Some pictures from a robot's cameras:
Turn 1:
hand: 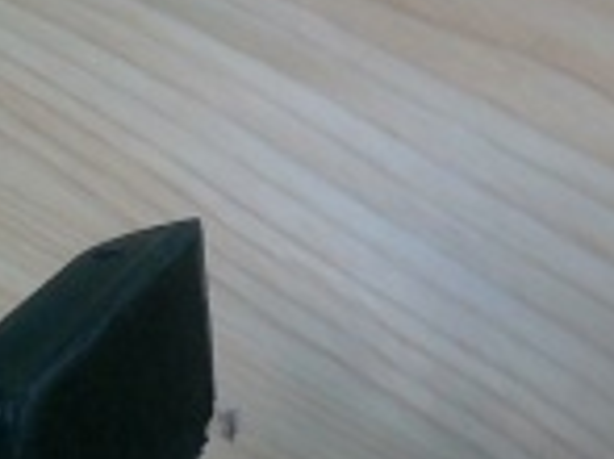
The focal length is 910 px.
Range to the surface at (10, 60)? Somewhere near 188 millimeters.
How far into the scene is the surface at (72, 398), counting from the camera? Its depth is about 72 millimeters.
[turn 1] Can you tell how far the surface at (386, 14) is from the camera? Somewhere near 177 millimeters.
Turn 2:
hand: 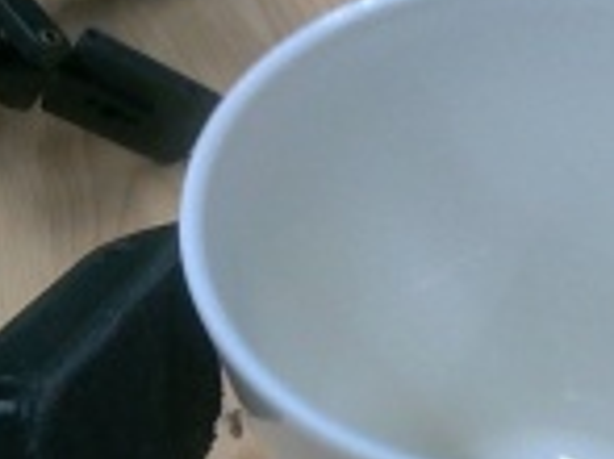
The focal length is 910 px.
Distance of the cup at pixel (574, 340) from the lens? The camera is 136 millimeters from the cup at pixel (574, 340).
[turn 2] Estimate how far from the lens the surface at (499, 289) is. Roughly 131 millimeters.
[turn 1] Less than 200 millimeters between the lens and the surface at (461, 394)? yes
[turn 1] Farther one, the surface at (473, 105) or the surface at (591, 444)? The surface at (473, 105) is the farther one.
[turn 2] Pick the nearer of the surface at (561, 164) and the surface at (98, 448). I'd say the surface at (98, 448).
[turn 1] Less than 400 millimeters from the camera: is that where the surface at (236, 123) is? yes
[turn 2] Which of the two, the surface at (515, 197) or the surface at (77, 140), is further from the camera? The surface at (77, 140) sits farther back.
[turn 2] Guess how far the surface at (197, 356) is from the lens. Somewhere near 92 millimeters.
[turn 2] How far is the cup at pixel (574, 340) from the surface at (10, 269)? Estimated: 152 millimeters.
